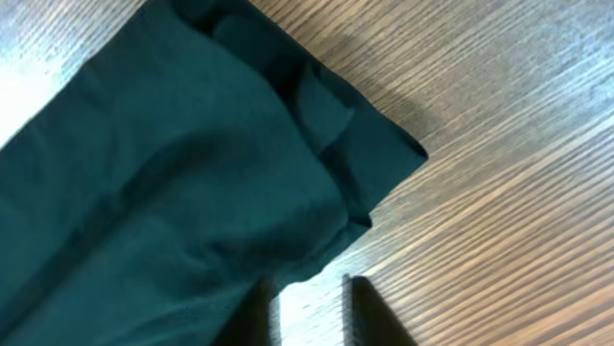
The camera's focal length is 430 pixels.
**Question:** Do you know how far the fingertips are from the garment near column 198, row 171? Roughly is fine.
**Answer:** 5 in

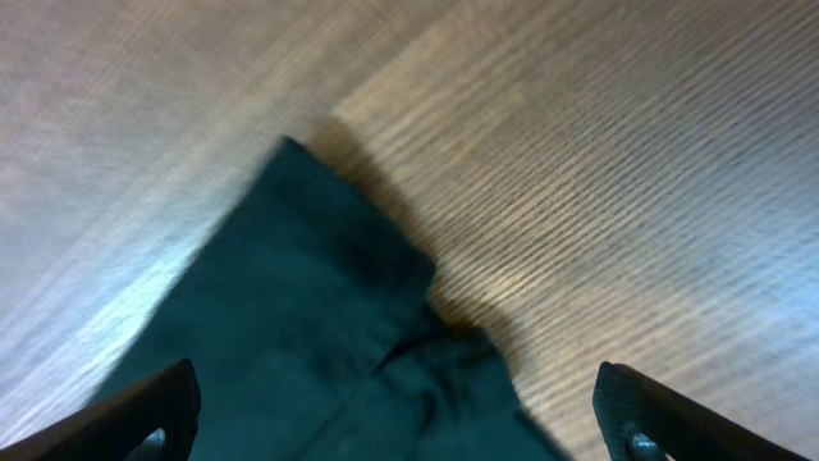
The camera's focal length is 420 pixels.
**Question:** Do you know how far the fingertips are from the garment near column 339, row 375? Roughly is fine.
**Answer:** 3 in

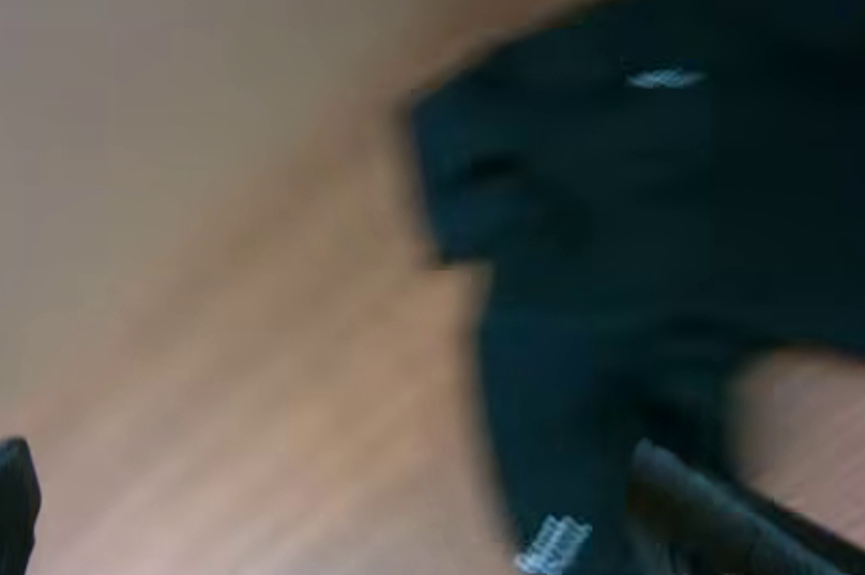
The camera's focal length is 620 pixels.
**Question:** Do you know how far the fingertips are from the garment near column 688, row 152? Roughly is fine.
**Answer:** 13 in

